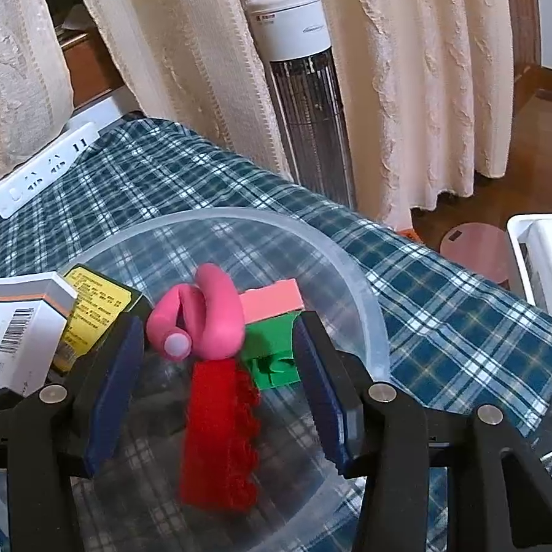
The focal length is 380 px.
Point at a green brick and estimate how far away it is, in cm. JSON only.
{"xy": [271, 352], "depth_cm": 15.3}
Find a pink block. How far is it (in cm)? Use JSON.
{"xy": [271, 298], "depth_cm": 17.4}
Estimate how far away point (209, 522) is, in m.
0.12
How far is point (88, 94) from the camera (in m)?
0.58
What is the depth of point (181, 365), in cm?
19.8
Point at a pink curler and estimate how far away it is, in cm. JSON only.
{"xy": [209, 312], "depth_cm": 16.7}
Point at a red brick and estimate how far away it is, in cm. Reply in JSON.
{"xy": [218, 441], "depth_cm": 12.6}
